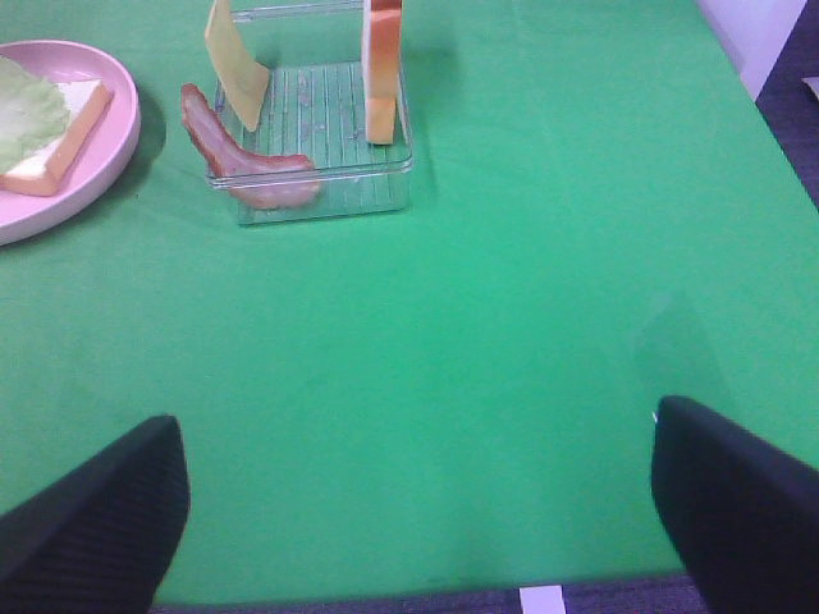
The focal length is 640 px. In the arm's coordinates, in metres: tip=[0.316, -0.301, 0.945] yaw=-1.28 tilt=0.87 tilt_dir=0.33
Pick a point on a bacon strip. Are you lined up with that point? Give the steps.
Bacon strip: at (228, 160)
Going straight down, the gripper lands at: (415, 563)
Error right in the picture ≈ -0.120 m
Error up in the picture ≈ 0.243 m
Picture right, in the arm's axes = (cos(yaw), sin(yaw)) = (cos(-1.28), sin(-1.28)) = (0.287, -0.958)
Picture up, in the arm's axes = (-sin(yaw), cos(yaw)) = (0.958, 0.287)
Move = error right × picture right + error up × picture up = -0.120 × (0.287, -0.958) + 0.243 × (0.958, 0.287) = (0.198, 0.185) m
New position = tip + move = (0.316, -0.301) + (0.198, 0.185) = (0.514, -0.116) m
Distance to move = √(0.198² + 0.185²) = 0.271 m
Lined up (within 0.02 m)? 0.271 ≥ 0.02, so no
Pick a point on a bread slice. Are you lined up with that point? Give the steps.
Bread slice: at (385, 95)
Going straight down, the gripper lands at: (415, 563)
Error right in the picture ≈ -0.017 m
Error up in the picture ≈ 0.297 m
Picture right, in the arm's axes = (cos(yaw), sin(yaw)) = (cos(-1.28), sin(-1.28)) = (0.287, -0.958)
Picture up, in the arm's axes = (-sin(yaw), cos(yaw)) = (0.958, 0.287)
Move = error right × picture right + error up × picture up = -0.017 × (0.287, -0.958) + 0.297 × (0.958, 0.287) = (0.280, 0.102) m
New position = tip + move = (0.316, -0.301) + (0.280, 0.102) = (0.596, -0.199) m
Distance to move = √(0.280² + 0.102²) = 0.298 m
Lined up (within 0.02 m)? 0.298 ≥ 0.02, so no
